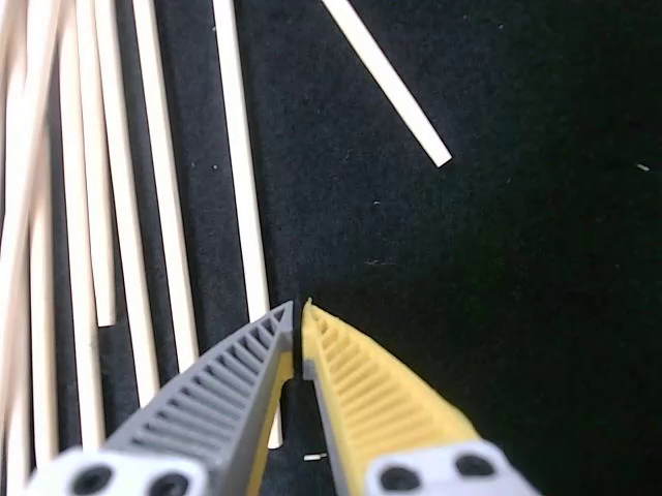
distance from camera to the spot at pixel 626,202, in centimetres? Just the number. 13.5
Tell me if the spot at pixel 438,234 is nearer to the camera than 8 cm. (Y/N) N
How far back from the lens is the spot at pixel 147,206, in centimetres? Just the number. 14.8
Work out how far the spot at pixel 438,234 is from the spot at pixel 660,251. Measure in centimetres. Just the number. 6.2
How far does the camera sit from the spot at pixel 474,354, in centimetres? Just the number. 13.7
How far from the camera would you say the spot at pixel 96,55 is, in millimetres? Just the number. 149
